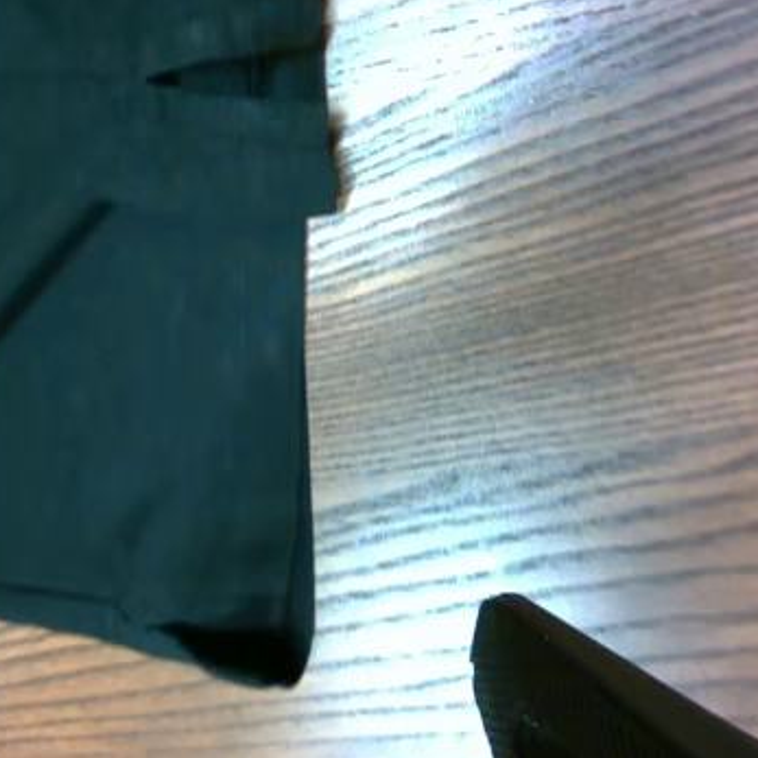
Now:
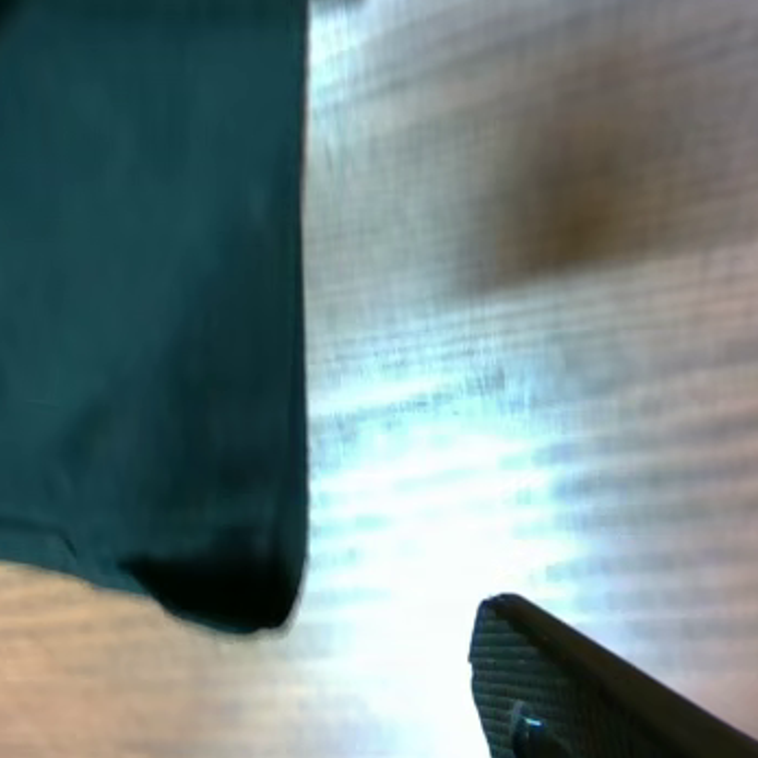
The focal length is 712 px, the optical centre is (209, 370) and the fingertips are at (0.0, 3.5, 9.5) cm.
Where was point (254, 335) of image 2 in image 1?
[270, 445]
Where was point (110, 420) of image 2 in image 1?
[157, 512]
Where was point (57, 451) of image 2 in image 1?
[114, 536]
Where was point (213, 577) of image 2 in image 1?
[237, 636]
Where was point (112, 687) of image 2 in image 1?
[148, 751]
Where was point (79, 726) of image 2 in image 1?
out of view
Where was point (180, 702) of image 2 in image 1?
out of view
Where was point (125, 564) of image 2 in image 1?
[167, 627]
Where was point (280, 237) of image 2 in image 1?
[289, 371]
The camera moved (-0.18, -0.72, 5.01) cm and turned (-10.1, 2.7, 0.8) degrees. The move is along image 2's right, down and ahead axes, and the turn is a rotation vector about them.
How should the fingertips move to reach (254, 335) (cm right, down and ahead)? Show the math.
In image 1: (270, 445)
Lens distortion: small
Corrected for the turn = (270, 445) rotated by (10.1, -2.7, -0.8) degrees = (236, 318)
Parallax in x = 236 − 254 = -18 px
Pixels from centre = 236 − 209 = 27 px
Depth = (focal length × move right − pixels from centre × move ahead) ÷ parallax = (712 × (-0.18) − 27 × 5.01) ÷ (-18) = (-128.16 − 135.27) ÷ (-18) = -263.43 ÷ (-18) = 14.6 cm
Right of the camera = (x − centre x) × depth ÷ focal length = (254 − 209) × 14.6 ÷ 712 = 0.9 cm
Down from the camera = (y − centre y) × depth ÷ focal length = (335 − 370) × 14.6 ÷ 712 = -0.7 cm
Offset = (right, down, depth) − fingertips = (0.9, -0.7, 14.6) − (0.0, 3.5, 9.5) = (0.9, -4.2, 5.1) cm
If I closed now, would that point be between the fingertips? no
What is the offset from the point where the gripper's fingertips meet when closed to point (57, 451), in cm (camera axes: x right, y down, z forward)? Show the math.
In image 1: (114, 536)
Lens distortion: small
Corrected for the turn = (114, 536) rotated by (10.1, -2.7, -0.8) degrees = (84, 410)
Parallax in y = 410 − 451 = -41 px
Pixels from centre = 410 − 370 = 40 px
Depth = (focal length × move down − pixels from centre × move ahead) ÷ parallax = (712 × (-0.72) − 40 × 5.01) ÷ (-41) = (-512.64 − 200.4) ÷ (-41) = -713.04 ÷ (-41) = 17.4 cm
Right of the camera = (x − centre x) × depth ÷ focal length = (57 − 209) × 17.4 ÷ 712 = -3.7 cm
Down from the camera = (y − centre y) × depth ÷ focal length = (451 − 370) × 17.4 ÷ 712 = 2.0 cm
Offset = (right, down, depth) − fingertips = (-3.7, 2.0, 17.4) − (0.0, 3.5, 9.5) = (-3.7, -1.5, 7.9) cm
If I closed now, would that point be between the fingertips? no
